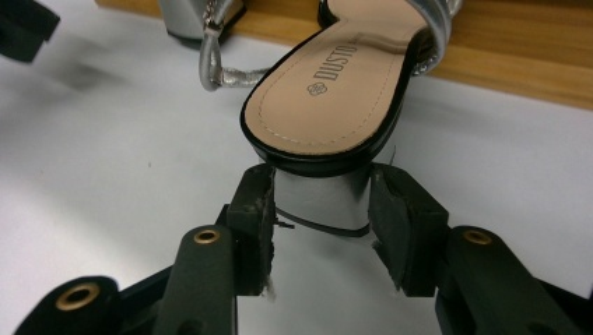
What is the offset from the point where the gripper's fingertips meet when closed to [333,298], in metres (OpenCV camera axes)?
(0.008, 0.051, 0.021)

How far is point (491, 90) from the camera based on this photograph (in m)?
0.17

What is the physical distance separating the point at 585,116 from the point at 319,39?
0.14m

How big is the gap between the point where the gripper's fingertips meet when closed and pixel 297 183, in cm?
2.0

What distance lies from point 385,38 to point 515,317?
12.2 cm

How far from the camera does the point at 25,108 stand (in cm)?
24.5

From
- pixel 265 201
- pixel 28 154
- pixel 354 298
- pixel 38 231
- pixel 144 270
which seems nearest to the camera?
pixel 265 201

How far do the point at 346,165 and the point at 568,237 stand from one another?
0.12 meters

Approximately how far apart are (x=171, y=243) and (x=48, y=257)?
0.243ft

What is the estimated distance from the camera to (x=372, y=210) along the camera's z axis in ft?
0.32

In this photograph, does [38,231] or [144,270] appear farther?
[38,231]

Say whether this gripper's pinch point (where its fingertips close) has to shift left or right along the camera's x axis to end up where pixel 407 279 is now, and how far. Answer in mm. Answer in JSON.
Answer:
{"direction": "right", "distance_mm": 19}

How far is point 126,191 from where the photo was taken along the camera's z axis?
0.601 feet

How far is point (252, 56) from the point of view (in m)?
0.23

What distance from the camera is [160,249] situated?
160 millimetres

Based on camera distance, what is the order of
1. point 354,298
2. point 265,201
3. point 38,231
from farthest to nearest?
1. point 38,231
2. point 354,298
3. point 265,201

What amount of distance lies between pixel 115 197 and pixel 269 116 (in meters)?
0.14

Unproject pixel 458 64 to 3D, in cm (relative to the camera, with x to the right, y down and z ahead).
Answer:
(9.5, -6.0, 17.8)

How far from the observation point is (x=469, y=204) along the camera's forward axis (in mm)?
144

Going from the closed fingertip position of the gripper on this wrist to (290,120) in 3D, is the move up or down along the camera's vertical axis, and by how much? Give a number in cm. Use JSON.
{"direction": "up", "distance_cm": 2.1}

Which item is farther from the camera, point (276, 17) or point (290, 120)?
point (276, 17)

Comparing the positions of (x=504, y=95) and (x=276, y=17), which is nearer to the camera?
(x=504, y=95)

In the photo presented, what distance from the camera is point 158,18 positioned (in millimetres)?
280

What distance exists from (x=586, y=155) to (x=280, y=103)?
0.15 metres

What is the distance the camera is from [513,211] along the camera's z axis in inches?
5.46

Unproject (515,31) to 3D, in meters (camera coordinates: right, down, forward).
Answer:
(0.138, -0.086, 0.190)

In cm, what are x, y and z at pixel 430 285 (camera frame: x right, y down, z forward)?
(3.4, 3.0, 7.6)
